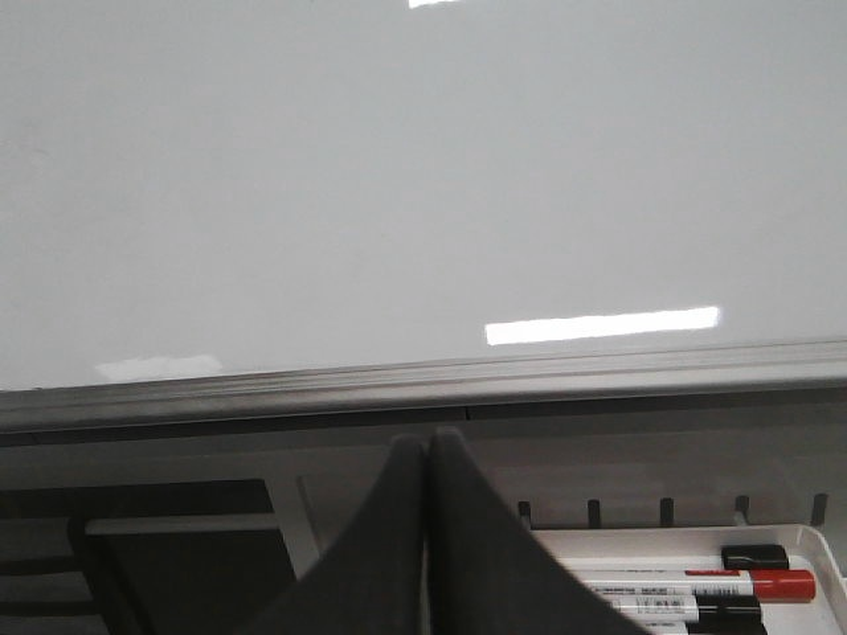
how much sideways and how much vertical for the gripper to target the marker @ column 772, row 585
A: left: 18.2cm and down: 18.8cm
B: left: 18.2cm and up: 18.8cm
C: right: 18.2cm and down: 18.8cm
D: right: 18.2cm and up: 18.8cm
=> C
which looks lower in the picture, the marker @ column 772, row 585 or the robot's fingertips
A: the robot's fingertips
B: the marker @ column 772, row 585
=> B
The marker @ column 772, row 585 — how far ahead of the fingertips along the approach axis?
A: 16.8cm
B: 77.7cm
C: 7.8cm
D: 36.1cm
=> A
